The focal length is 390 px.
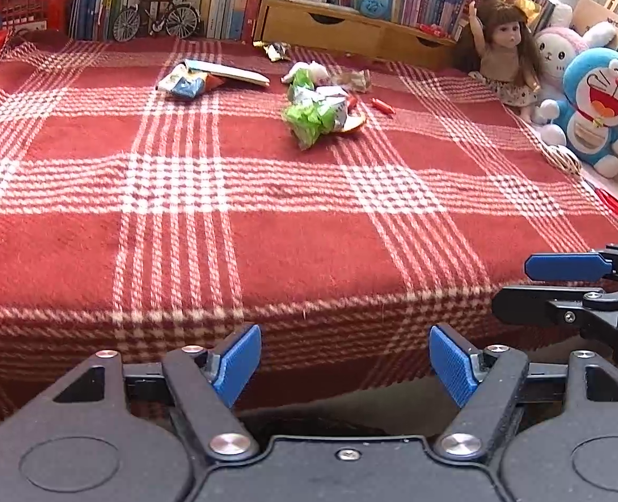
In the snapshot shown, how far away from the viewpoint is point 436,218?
355 mm

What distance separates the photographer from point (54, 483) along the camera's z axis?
0.042m

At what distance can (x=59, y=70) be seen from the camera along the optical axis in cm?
43.0

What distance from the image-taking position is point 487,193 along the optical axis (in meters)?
0.419

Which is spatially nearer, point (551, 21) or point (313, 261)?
point (313, 261)

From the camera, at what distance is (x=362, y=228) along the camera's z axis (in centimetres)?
32.4

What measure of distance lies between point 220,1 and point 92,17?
9.68 inches

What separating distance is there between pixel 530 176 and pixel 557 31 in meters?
0.469

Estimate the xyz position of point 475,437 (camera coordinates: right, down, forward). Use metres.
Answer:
(0.028, 0.032, 0.057)

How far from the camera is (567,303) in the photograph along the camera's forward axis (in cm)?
15.0

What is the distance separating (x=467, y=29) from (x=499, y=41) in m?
0.076

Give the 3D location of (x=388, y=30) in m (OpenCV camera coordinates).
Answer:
(0.154, -0.449, 0.703)

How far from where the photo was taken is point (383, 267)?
295mm

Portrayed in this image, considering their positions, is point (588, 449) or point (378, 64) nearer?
point (588, 449)

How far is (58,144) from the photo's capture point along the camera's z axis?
0.318 m

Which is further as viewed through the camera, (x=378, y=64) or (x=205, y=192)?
(x=378, y=64)

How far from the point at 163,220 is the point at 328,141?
216 millimetres

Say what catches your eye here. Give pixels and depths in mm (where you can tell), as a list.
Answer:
- crumpled green wrapper (322,116): 400 mm
- model bicycle (155,16): 589 mm
- doll (501,50): 672 mm
- clear wrapper (356,79)
- red plaid blanket (298,229): 307 mm
